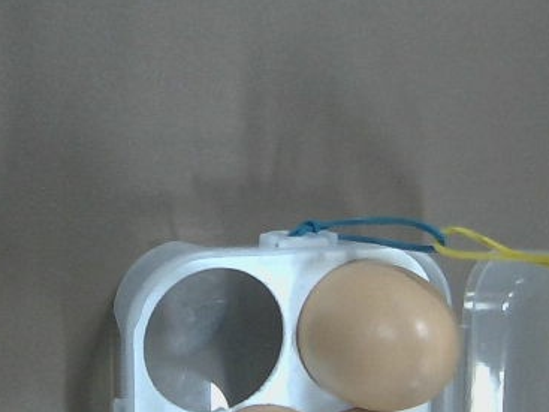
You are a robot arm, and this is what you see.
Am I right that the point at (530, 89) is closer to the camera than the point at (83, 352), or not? no
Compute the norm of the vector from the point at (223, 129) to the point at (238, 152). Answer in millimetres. 9 mm
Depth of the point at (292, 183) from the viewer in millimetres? 235 mm
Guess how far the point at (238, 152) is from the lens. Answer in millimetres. 226 mm
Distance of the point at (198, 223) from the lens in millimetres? 223 mm
